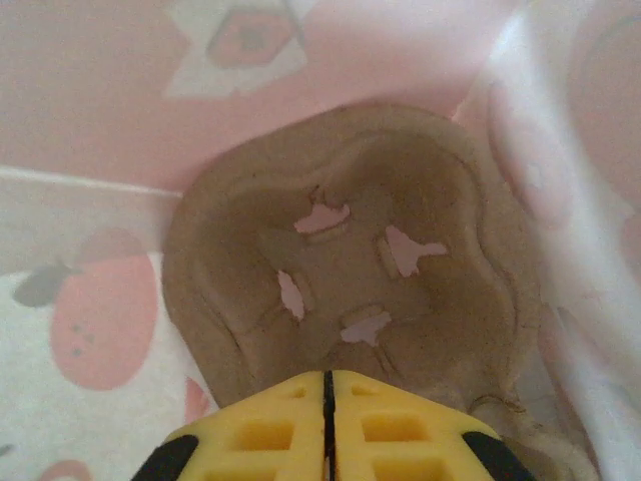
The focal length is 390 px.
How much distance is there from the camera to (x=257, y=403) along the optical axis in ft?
0.240

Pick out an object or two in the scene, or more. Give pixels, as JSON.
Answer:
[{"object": "brown moulded pulp carrier", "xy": [351, 261]}]

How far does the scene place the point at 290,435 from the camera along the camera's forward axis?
0.069 metres

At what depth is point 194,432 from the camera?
0.064 metres

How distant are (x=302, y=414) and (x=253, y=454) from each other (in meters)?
0.013

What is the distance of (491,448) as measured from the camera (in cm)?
5.8

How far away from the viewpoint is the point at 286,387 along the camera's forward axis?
3.16 inches

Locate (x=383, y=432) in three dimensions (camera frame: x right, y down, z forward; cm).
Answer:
(1.1, 3.5, 7.1)

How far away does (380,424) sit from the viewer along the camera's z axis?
0.071m

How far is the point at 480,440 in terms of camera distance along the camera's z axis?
0.060m

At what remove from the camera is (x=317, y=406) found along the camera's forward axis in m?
0.072

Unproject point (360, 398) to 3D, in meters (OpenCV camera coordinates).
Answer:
(0.007, 0.030, 0.075)
